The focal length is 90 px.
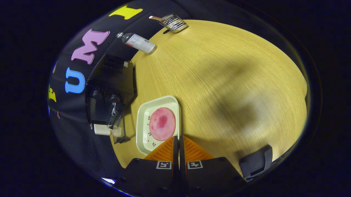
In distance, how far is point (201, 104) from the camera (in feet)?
0.520

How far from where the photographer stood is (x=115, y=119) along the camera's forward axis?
32.8 centimetres

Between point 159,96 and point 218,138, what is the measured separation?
177mm

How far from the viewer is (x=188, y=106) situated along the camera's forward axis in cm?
17.5

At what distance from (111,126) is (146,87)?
0.358 m

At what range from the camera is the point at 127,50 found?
51.0cm

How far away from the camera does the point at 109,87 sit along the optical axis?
21.4cm

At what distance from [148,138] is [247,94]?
0.248 m

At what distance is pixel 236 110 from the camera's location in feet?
0.391

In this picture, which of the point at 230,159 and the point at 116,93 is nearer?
the point at 230,159

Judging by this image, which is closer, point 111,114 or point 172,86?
point 172,86

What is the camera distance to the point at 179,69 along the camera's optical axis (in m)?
0.202

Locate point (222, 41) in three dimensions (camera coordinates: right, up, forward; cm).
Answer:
(10.0, 16.0, 13.8)

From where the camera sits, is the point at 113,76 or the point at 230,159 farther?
the point at 113,76

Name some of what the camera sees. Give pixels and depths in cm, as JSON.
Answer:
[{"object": "oven", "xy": [108, 95], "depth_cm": 22.8}, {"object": "tray", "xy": [142, 120], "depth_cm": 24.1}, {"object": "bottle", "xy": [138, 42], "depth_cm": 24.8}, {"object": "pink food", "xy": [162, 124], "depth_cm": 18.6}]

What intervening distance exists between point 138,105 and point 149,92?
75 mm

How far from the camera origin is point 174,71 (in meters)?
0.210

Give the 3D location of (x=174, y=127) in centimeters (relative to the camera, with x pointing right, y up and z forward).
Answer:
(-0.7, -5.6, 16.4)
